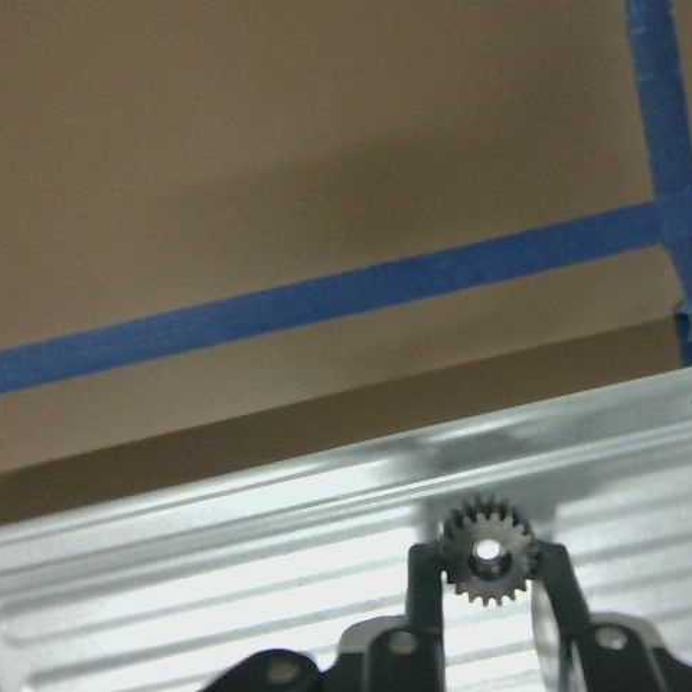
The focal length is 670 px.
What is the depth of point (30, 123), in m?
0.149
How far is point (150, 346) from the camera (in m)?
0.158
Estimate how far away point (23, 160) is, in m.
0.151
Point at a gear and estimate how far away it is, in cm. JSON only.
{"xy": [489, 554], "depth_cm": 15.2}
